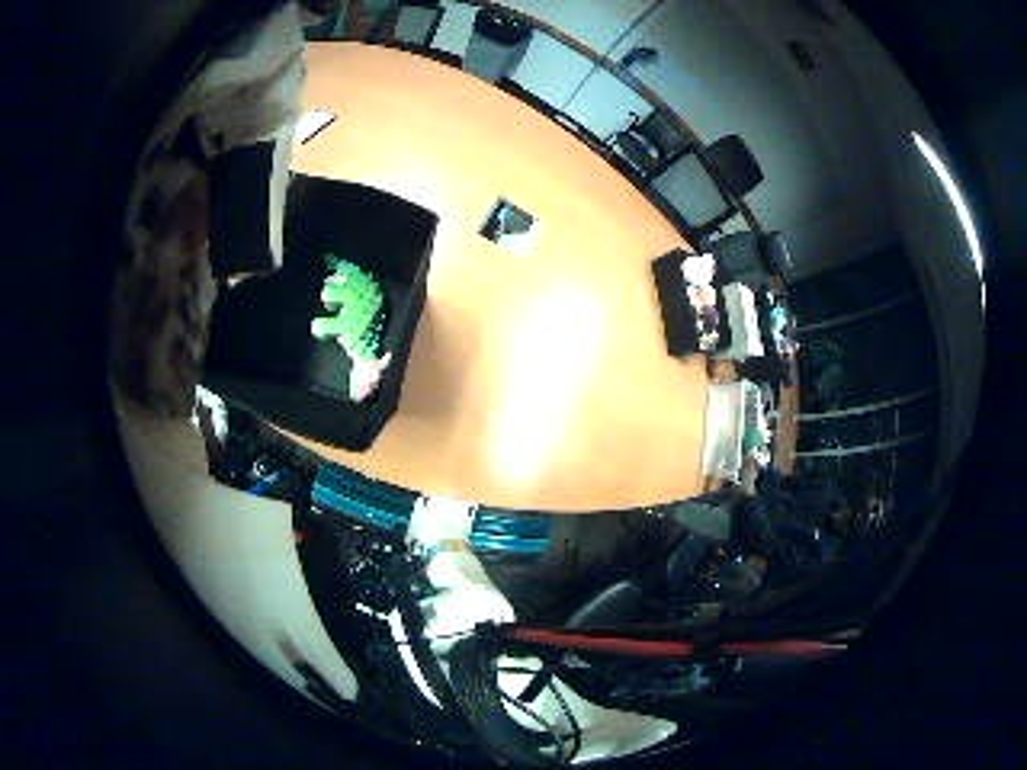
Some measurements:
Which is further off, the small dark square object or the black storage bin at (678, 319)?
The black storage bin.
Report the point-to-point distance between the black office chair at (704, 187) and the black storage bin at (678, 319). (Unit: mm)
Approximately 2400 mm.
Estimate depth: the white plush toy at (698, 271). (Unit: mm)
Approximately 874 mm.
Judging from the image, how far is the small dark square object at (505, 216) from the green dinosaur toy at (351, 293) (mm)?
Approximately 441 mm.
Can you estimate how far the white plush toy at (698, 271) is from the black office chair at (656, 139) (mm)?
Approximately 1919 mm.
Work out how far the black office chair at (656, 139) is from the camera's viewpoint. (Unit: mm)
Approximately 1815 mm.
